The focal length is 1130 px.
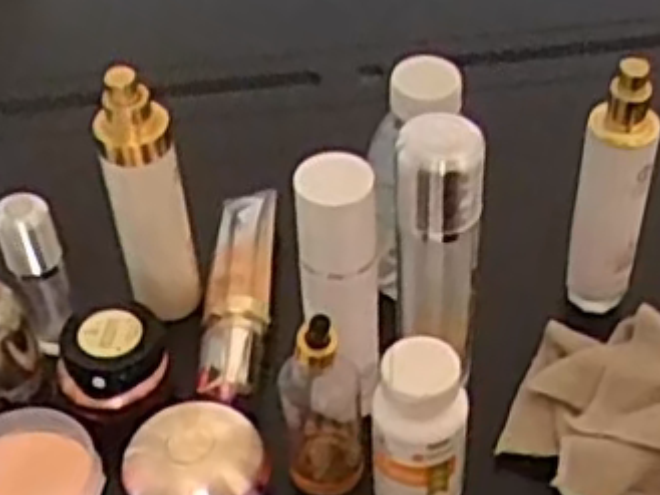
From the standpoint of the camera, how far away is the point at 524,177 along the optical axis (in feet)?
3.291

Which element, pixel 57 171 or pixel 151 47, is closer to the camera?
pixel 57 171

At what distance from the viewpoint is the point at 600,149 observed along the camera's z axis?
0.650 metres

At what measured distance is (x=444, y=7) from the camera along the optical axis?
1001mm

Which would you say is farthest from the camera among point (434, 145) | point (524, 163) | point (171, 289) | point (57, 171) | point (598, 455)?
point (524, 163)

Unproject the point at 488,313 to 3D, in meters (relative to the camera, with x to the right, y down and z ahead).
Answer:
(0.153, 0.064, 1.083)

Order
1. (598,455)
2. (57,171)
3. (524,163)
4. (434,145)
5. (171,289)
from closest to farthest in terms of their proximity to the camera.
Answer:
1. (434,145)
2. (598,455)
3. (171,289)
4. (57,171)
5. (524,163)

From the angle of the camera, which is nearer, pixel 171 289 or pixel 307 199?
pixel 307 199

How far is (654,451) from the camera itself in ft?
2.042

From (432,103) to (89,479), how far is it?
0.281m

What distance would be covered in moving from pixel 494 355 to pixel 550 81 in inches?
11.46

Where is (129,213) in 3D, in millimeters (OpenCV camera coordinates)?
(-118, -20, 692)

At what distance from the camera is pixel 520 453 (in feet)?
2.155

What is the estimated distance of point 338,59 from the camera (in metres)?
0.929

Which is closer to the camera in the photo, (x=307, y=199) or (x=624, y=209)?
(x=307, y=199)

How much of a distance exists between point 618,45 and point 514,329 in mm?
293

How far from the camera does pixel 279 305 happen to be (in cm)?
74.1

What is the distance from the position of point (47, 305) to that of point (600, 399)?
0.341m

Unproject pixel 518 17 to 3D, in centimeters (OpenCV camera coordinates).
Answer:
(16.5, -20.1, 98.4)

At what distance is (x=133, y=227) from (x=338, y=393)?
0.168m

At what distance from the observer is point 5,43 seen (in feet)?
3.562

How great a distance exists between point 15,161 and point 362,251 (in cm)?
40.6

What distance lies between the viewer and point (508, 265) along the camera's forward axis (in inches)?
41.66
